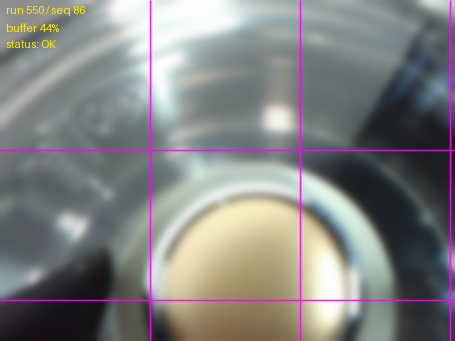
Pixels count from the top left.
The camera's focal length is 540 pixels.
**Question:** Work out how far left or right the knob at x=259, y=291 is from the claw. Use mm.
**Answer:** 7 mm to the left.

